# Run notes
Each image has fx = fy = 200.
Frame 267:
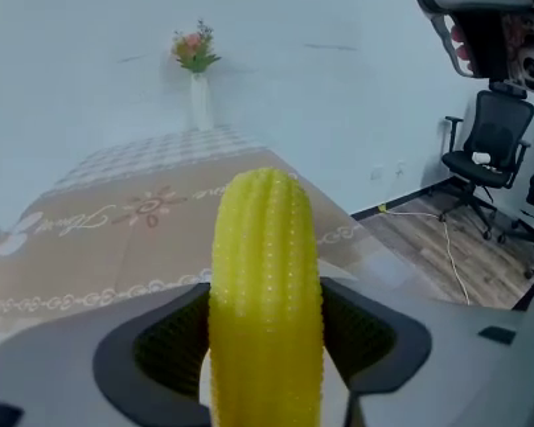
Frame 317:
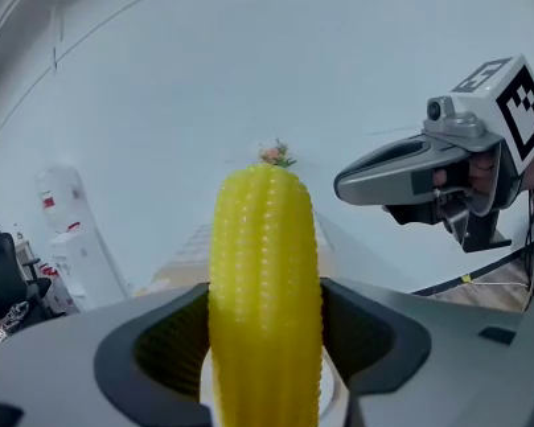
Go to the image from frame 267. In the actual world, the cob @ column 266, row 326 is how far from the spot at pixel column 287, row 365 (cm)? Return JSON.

{"estimate_cm": 1.8}

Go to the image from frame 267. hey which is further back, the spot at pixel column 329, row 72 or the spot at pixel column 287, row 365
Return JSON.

{"estimate": "spot at pixel column 329, row 72"}

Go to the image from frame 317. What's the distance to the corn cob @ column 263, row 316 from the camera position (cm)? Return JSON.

{"estimate_cm": 7.4}

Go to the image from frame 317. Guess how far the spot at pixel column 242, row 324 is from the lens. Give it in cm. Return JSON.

{"estimate_cm": 7.6}

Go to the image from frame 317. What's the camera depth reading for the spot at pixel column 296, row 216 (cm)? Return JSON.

{"estimate_cm": 8.7}

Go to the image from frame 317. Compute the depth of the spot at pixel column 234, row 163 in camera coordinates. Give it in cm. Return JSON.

{"estimate_cm": 92.9}

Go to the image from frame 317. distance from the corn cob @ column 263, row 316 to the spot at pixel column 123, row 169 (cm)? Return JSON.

{"estimate_cm": 132.6}

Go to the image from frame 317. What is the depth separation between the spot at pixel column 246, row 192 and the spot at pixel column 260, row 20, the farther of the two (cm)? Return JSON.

{"estimate_cm": 59.0}

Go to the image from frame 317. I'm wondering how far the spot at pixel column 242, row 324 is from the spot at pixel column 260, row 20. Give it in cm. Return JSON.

{"estimate_cm": 110.2}

